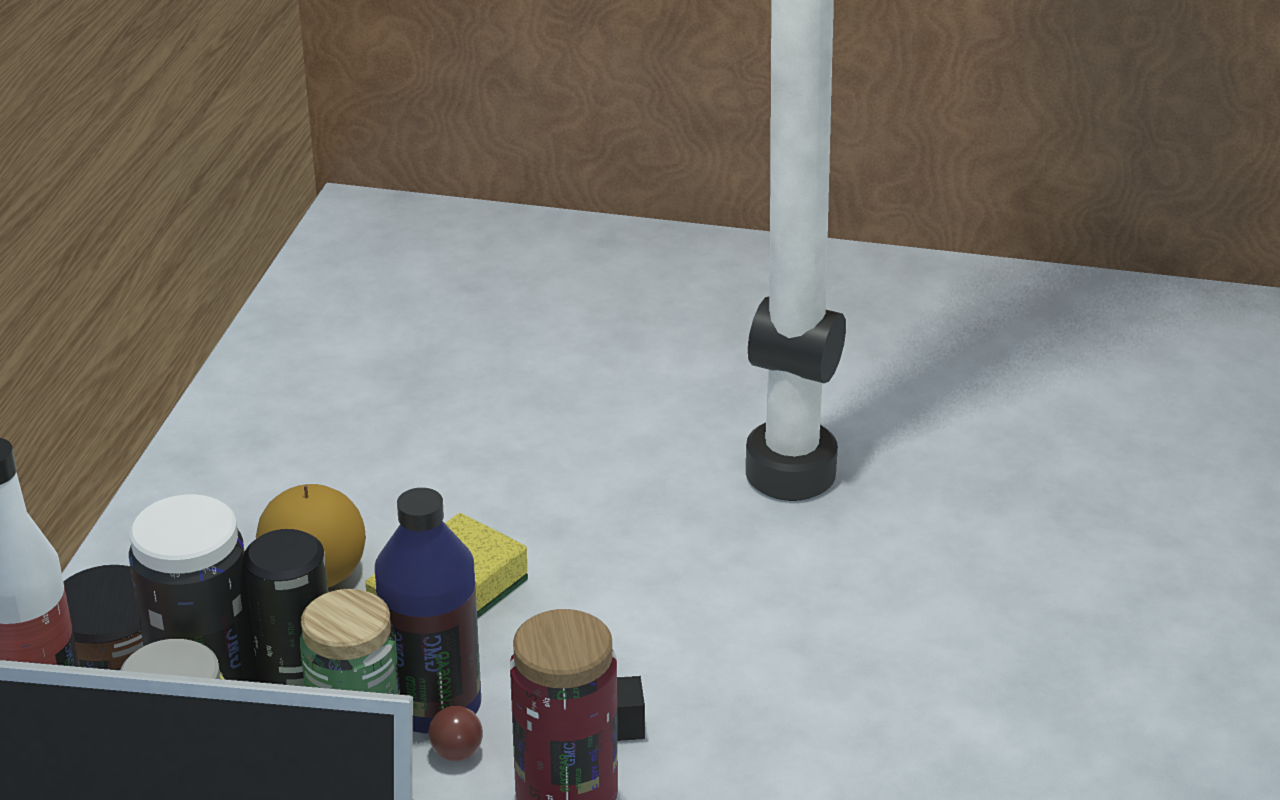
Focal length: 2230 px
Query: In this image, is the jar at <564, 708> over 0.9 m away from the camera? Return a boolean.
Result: true
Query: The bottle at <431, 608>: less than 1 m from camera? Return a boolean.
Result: false
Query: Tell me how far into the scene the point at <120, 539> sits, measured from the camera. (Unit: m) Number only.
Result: 1.70
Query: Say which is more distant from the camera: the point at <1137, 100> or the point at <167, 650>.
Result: point at <1137, 100>
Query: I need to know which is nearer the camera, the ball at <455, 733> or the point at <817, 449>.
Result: ball at <455, 733>
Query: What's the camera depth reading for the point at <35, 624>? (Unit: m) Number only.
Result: 1.45
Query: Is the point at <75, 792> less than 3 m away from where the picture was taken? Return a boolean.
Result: true
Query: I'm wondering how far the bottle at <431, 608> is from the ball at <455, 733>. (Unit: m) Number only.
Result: 0.09
